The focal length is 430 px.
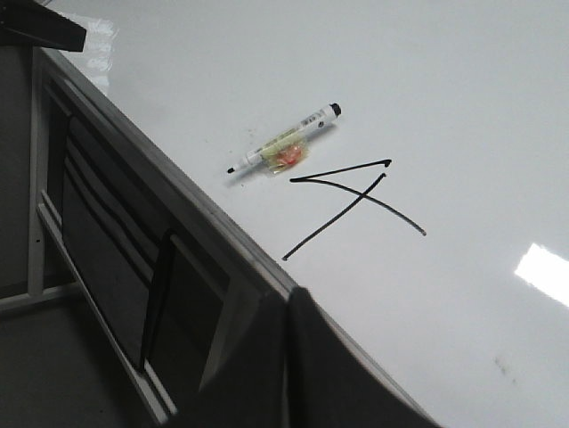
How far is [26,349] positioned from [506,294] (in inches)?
52.12

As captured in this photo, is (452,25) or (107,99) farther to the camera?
(107,99)

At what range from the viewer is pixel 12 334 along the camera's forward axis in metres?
1.274

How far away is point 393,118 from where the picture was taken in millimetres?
437

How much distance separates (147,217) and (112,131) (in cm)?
12.9

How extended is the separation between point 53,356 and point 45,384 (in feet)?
0.292

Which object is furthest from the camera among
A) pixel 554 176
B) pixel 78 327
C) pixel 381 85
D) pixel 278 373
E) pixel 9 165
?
pixel 78 327

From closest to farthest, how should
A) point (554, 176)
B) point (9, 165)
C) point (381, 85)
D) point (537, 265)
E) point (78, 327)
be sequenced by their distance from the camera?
point (537, 265) → point (554, 176) → point (381, 85) → point (9, 165) → point (78, 327)

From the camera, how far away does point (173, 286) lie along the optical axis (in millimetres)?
642

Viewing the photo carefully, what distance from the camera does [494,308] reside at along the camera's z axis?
316 millimetres

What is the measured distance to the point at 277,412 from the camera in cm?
6.5

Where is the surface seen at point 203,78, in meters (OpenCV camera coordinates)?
(-0.106, -0.178, 0.569)

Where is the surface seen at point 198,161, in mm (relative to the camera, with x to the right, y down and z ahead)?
(-98, -59, 494)

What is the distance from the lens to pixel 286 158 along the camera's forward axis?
43.9 cm

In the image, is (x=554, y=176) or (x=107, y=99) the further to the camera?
(x=107, y=99)

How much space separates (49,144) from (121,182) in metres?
0.437

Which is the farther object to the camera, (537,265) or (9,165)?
(9,165)

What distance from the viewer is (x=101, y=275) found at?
81.8 cm

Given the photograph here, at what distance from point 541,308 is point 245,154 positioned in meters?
0.309

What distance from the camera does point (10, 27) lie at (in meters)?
0.353

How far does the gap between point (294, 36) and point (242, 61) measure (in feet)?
0.242

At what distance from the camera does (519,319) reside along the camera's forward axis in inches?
12.10

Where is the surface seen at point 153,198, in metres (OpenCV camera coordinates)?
(-0.184, -0.022, 0.616)
